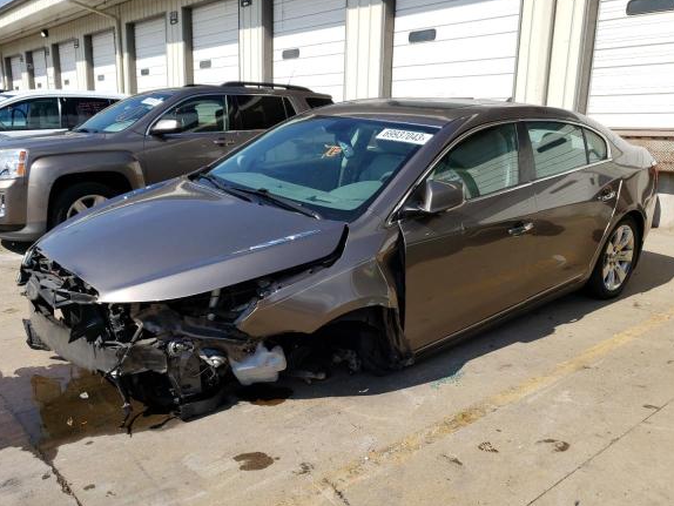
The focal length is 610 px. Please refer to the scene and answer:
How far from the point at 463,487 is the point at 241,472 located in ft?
3.23

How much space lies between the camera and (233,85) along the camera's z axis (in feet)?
24.0

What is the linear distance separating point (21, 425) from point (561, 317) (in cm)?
381

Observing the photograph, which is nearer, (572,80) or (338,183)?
(338,183)

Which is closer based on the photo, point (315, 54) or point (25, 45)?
point (315, 54)

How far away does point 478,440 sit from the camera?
302 centimetres

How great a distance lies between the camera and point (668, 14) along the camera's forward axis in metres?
7.99

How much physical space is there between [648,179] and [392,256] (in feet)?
10.5

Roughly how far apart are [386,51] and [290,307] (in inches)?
361

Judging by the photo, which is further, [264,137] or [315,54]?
[315,54]

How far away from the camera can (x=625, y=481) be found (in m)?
2.70

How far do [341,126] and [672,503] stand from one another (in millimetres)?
2808

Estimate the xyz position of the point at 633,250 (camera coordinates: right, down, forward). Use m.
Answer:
(2.56, -0.02, 5.29)

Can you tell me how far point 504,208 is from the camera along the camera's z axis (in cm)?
381

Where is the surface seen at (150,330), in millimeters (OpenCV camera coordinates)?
(-870, 363, 2839)

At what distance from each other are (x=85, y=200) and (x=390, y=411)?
4412 mm

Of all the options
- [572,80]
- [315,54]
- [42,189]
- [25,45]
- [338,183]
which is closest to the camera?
[338,183]

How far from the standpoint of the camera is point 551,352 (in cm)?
413

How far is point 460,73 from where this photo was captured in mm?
10241

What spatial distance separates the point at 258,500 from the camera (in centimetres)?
253

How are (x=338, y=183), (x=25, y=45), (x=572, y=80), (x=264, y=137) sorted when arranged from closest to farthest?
(x=338, y=183) < (x=264, y=137) < (x=572, y=80) < (x=25, y=45)

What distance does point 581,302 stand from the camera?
518 centimetres

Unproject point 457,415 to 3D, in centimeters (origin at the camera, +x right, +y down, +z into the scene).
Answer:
(65, 87, 327)
